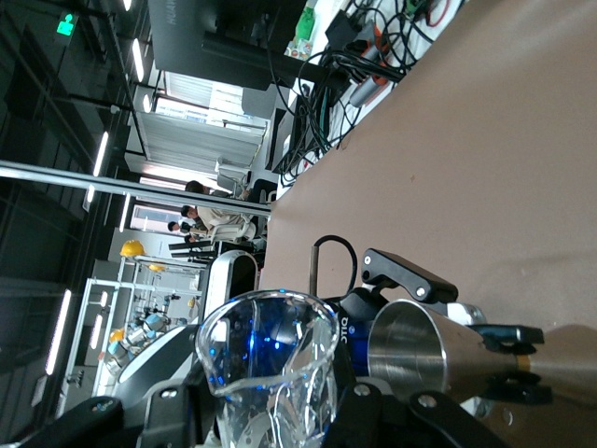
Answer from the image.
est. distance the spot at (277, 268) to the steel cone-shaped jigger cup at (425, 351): 1012 mm
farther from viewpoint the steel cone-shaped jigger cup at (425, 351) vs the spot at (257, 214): the spot at (257, 214)
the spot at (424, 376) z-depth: 161 mm
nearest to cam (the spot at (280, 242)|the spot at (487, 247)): the spot at (487, 247)
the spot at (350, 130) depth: 751 mm
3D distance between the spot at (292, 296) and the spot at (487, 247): 264 mm
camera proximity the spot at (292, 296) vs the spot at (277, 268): the spot at (292, 296)
